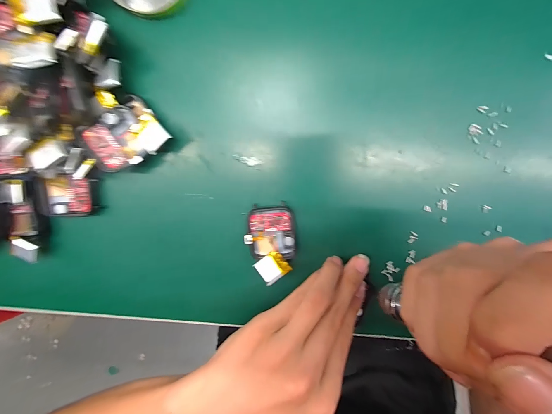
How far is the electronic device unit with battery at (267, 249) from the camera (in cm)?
20.1
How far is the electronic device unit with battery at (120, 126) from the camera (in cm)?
18.5
